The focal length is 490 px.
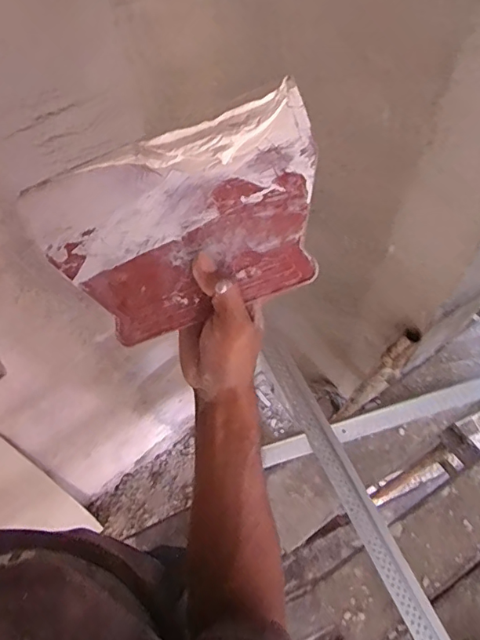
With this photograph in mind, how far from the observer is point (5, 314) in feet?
3.644

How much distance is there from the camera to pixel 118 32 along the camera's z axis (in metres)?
0.785

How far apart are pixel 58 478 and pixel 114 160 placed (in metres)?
1.927

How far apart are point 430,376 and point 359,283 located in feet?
1.032

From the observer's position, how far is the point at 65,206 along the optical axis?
377 millimetres

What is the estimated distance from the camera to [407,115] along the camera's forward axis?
0.615 meters

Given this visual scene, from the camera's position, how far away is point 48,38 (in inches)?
28.94

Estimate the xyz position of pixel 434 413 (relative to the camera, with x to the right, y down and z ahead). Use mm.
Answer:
(290, 139, 733)

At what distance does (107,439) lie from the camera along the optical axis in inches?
80.08

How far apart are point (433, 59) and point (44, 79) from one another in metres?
0.579

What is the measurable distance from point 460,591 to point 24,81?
0.967 meters

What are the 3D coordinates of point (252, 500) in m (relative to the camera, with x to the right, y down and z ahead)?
(0.011, 0.153, 0.419)

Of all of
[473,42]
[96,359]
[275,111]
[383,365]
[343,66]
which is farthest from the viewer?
[96,359]

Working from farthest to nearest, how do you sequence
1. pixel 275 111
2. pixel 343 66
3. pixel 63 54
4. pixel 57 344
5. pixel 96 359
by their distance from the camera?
pixel 96 359, pixel 57 344, pixel 63 54, pixel 343 66, pixel 275 111

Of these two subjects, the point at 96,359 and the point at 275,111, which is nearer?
the point at 275,111

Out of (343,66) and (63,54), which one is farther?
(63,54)

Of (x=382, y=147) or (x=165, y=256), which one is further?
(x=382, y=147)

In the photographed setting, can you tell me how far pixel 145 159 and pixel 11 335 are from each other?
3.158 ft

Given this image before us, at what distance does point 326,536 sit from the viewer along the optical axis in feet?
4.452

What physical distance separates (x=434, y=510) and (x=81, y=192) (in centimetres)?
63.1

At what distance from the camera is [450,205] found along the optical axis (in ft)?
2.106

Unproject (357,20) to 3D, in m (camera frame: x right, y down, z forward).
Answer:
(0.147, -0.375, 0.616)

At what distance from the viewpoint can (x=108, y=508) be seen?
2505 millimetres
